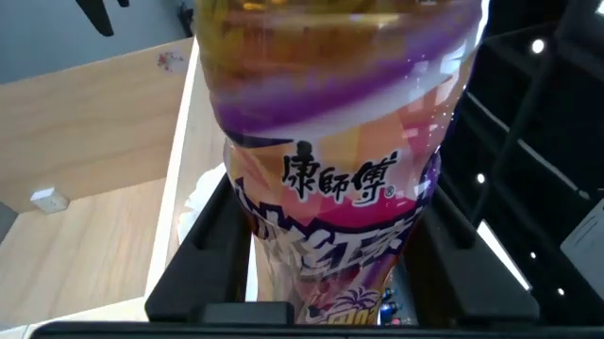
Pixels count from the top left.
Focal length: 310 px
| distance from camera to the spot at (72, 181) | 118.9 cm. |
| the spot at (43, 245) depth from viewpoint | 116.1 cm. |
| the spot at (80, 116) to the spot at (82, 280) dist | 54.8 cm. |
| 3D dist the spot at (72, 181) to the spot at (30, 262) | 31.8 cm. |
